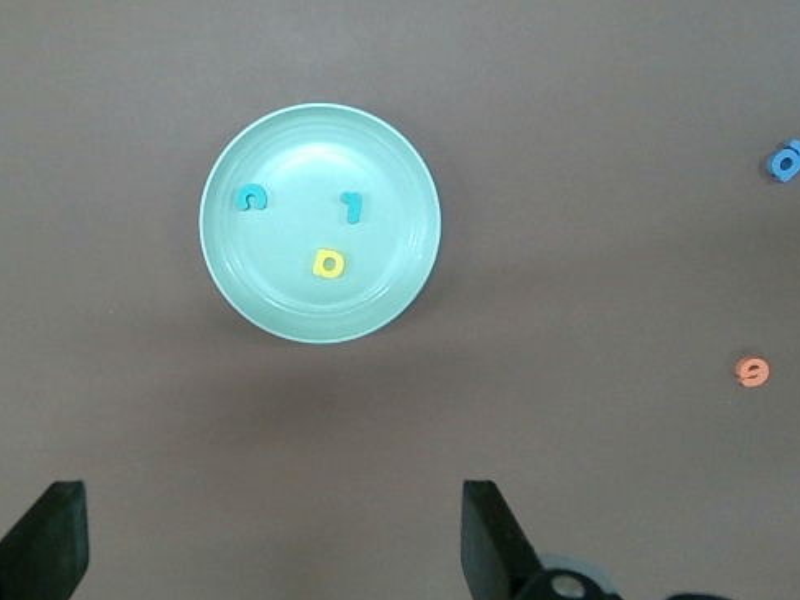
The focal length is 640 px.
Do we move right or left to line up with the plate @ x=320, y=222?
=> Right!
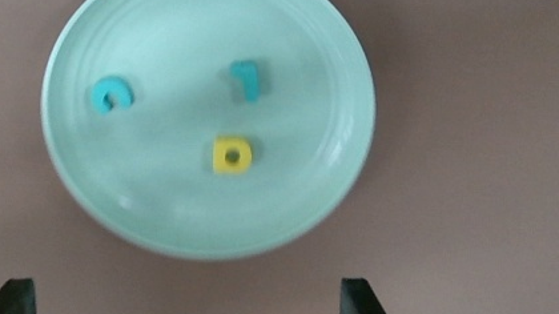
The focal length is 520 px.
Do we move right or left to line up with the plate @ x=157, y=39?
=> Left!
